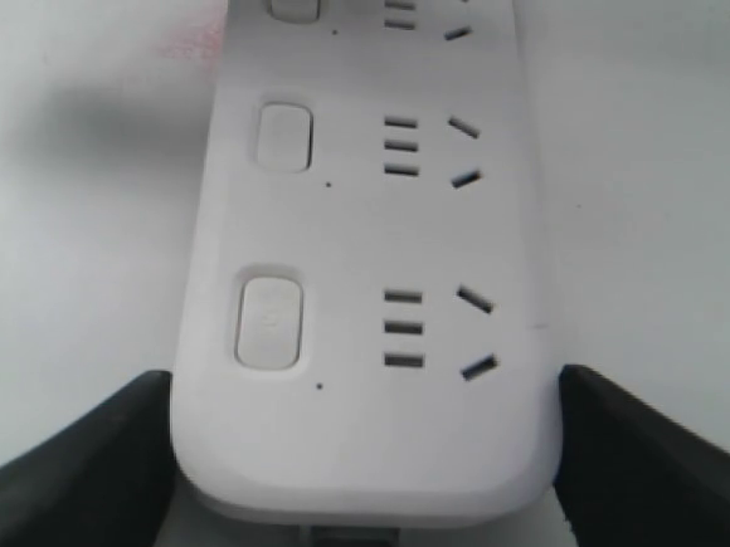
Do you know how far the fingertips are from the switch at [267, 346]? 3.1 cm
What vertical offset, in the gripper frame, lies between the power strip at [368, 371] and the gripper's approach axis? Up: 2.1 cm
